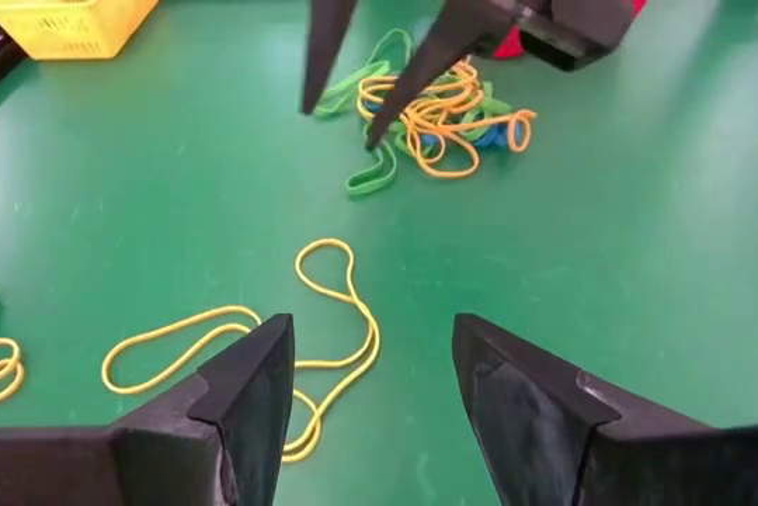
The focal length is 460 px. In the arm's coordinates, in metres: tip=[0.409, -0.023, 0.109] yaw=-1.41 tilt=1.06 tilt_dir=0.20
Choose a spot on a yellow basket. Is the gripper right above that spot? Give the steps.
Yellow basket: pixel (79, 28)
Going straight down, the gripper lands at: (373, 471)
Error right in the picture ≈ -0.245 m
Error up in the picture ≈ 0.366 m
Picture right, in the arm's axes = (cos(yaw), sin(yaw)) = (cos(-1.41), sin(-1.41)) = (0.160, -0.987)
Picture up, in the arm's axes = (-sin(yaw), cos(yaw)) = (0.987, 0.160)
Move = error right · picture right + error up · picture up = -0.245 · (0.160, -0.987) + 0.366 · (0.987, 0.160) = (0.322, 0.300) m
Target = tip + move = (0.409, -0.023) + (0.322, 0.300) = (0.731, 0.277) m
Length of the move = √(0.322² + 0.300²) = 0.440 m
Lined up (within 0.02 m)? 0.440 ≥ 0.02, so no
